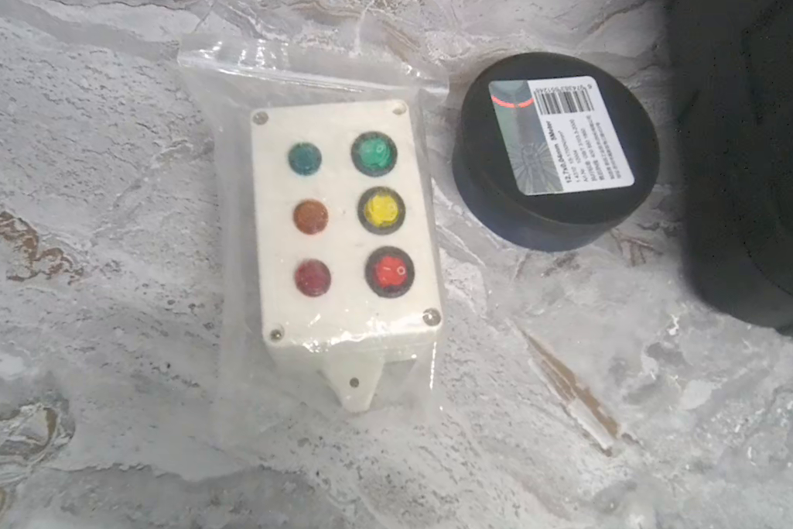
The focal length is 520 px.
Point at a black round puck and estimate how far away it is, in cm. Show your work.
Location: (558, 144)
Edge pixels: (457, 136), (657, 170)
Size in the image = √((657 − 457)² + (170 − 136)²) = 203 px
Physical size ≈ 8.2 cm
Depth = focal length × physical size / size in the image = 520 × 8.2 / 203 = 21.0 cm
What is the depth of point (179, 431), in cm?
18.3
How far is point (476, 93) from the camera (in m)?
0.22
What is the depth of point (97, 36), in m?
0.25
